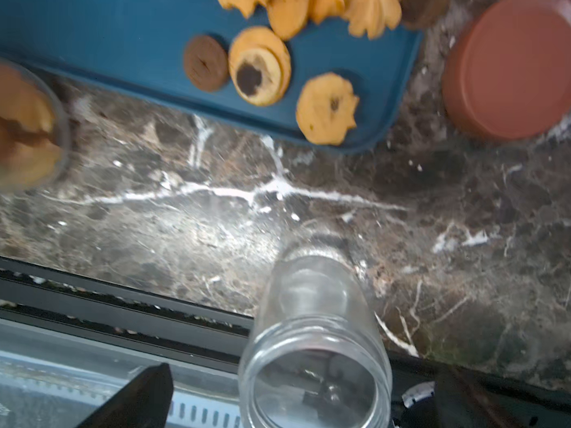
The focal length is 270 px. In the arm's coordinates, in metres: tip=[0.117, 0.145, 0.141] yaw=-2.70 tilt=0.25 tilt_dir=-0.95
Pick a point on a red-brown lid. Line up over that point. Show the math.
Red-brown lid: at (520, 60)
Going straight down, the gripper lands at: (310, 261)
Error right in the picture ≈ 0.130 m
Error up in the picture ≈ 0.129 m
Picture right, in the arm's axes = (cos(yaw), sin(yaw)) = (cos(-2.70), sin(-2.70)) = (-0.904, -0.427)
Picture up, in the arm's axes = (-sin(yaw), cos(yaw)) = (0.427, -0.904)
Move = error right × picture right + error up × picture up = 0.130 × (-0.904, -0.427) + 0.129 × (0.427, -0.904) = (-0.062, -0.172) m
Target = tip + move = (0.117, 0.145) + (-0.062, -0.172) = (0.055, -0.027) m
Distance to move = √((-0.062)² + (-0.172)²) = 0.183 m
Lined up to begin with (within 0.02 m)? 0.183 ≥ 0.02, so no
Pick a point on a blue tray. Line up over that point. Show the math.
Blue tray: at (107, 31)
Going straight down, the gripper lands at: (310, 261)
Error right in the picture ≈ -0.141 m
Error up in the picture ≈ 0.152 m
Picture right, in the arm's axes = (cos(yaw), sin(yaw)) = (cos(-2.70), sin(-2.70)) = (-0.904, -0.427)
Picture up, in the arm's axes = (-sin(yaw), cos(yaw)) = (0.427, -0.904)
Move = error right × picture right + error up × picture up = -0.141 × (-0.904, -0.427) + 0.152 × (0.427, -0.904) = (0.192, -0.077) m
Target = tip + move = (0.117, 0.145) + (0.192, -0.077) = (0.309, 0.068) m
Distance to move = √(0.192² + (-0.077)²) = 0.207 m
Lined up to begin with (within 0.02 m)? 0.207 ≥ 0.02, so no
